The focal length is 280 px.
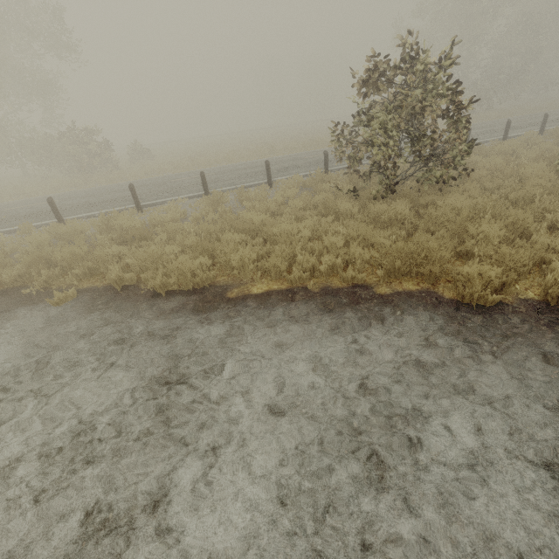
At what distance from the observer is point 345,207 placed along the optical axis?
7.26 meters

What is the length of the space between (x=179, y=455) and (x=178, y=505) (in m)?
0.45

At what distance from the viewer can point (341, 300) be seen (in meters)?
4.75

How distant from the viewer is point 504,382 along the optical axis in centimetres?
317

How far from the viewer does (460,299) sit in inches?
170

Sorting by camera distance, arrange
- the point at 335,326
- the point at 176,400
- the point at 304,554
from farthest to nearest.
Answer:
1. the point at 335,326
2. the point at 176,400
3. the point at 304,554

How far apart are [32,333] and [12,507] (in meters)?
3.23

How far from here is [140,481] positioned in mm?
2760

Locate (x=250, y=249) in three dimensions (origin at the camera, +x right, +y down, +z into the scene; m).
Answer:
(-0.63, -0.65, 6.05)

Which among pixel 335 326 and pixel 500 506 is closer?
pixel 500 506

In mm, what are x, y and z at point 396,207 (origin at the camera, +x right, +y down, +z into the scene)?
(2655, -1628, 6316)

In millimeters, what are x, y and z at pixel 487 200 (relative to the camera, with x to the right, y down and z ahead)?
(4792, -1818, 6430)

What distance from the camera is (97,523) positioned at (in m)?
2.51

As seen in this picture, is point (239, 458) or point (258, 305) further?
point (258, 305)

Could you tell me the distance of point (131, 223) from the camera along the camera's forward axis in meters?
7.73

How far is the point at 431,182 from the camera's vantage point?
24.3 ft

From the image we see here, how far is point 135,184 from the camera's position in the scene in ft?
47.8

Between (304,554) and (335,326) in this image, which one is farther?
(335,326)

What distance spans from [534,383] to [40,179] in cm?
3247

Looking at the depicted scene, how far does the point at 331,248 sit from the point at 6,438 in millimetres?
5583

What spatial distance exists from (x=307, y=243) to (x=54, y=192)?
17.5m

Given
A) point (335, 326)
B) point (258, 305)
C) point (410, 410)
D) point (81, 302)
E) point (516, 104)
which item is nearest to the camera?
point (410, 410)
